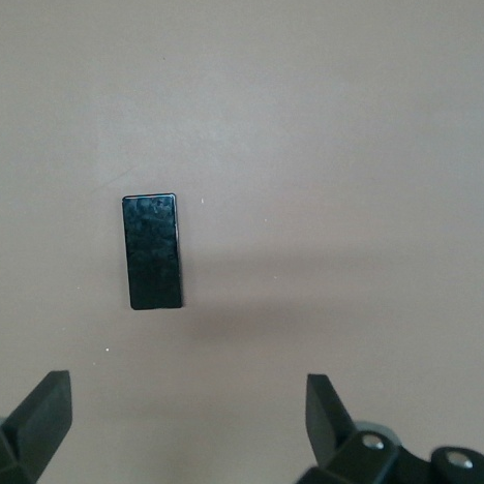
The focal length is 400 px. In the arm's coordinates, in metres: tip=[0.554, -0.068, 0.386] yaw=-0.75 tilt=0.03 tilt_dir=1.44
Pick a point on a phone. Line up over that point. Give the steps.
Phone: at (150, 214)
Going straight down, the gripper lands at: (213, 255)
Offset right in the picture ~ -0.084 m
Offset up in the picture ~ 0.057 m
Picture right, in the arm's axes = (cos(yaw), sin(yaw)) = (cos(-0.75), sin(-0.75)) = (0.732, -0.682)
Picture up, in the arm's axes = (-sin(yaw), cos(yaw)) = (0.682, 0.732)
Move = offset right * picture right + offset up * picture up = -0.084 * (0.732, -0.682) + 0.057 * (0.682, 0.732) = (-0.023, 0.099) m
Target = tip + move = (0.554, -0.068) + (-0.023, 0.099) = (0.531, 0.031) m
Distance to move = sqrt((-0.023)**2 + 0.099**2) = 0.102 m
Lined up before the move (within 0.02 m)? 0.102 >= 0.02, so no
